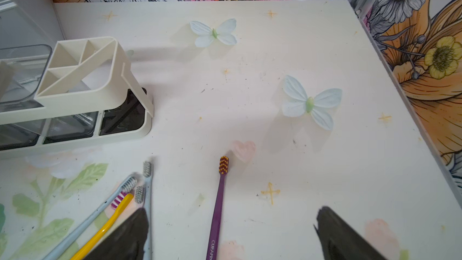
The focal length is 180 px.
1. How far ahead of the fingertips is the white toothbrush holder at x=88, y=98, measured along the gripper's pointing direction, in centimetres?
11.7 cm
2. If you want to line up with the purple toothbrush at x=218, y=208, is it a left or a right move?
left
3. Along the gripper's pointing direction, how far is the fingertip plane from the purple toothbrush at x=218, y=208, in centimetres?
9.9 cm
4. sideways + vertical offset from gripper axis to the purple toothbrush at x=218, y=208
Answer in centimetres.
left by 1.9 cm / down by 12.8 cm
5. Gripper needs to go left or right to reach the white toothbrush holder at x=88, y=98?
left
